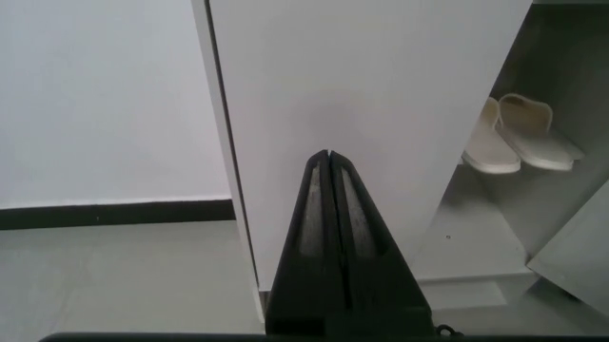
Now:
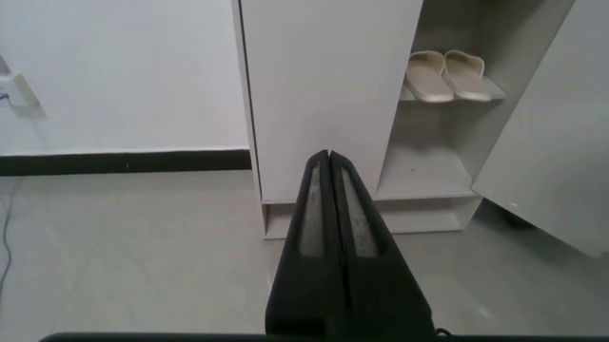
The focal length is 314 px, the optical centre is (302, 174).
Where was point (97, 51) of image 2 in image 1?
[45, 92]
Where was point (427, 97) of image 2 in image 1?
[484, 166]
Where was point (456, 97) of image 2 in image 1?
[523, 165]
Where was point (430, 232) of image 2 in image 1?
[467, 307]
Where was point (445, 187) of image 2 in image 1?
[492, 263]
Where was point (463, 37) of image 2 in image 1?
[515, 68]
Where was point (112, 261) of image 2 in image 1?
out of view
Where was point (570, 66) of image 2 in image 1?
out of view
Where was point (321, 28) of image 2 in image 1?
[340, 95]
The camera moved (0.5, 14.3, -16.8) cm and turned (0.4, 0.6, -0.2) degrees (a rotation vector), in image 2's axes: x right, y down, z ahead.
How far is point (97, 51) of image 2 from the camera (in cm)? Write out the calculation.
Same point in image 1: (45, 92)
Lens distortion: small
Without the rotation = (45, 92) rotated by (-0.4, -0.6, 0.2) degrees = (40, 93)
Parallax in x = 40 - 97 = -57 px
Pixels from centre = 40 - 302 = -262 px
Depth = (focal length * move right - pixels from centre * move ahead) / parallax = (314 * 0.5 - (-262) * (-16.8)) / (-57) = (157 - 4401.6) / (-57) = -4244.6 / (-57) = 74.5 cm
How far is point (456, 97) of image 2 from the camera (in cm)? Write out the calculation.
Same point in image 1: (523, 165)
Lens distortion: small
Without the rotation = (523, 165) rotated by (-0.4, -0.6, 0.2) degrees = (518, 168)
Parallax in y = 168 - 97 = 71 px
Pixels from centre = 168 - 174 = -6 px
Depth = (focal length * move down - pixels from centre * move ahead) / parallax = (314 * 14.3 - (-6) * (-16.8)) / 71 = (4490.2 - 100.8) / 71 = 4389.4 / 71 = 61.8 cm
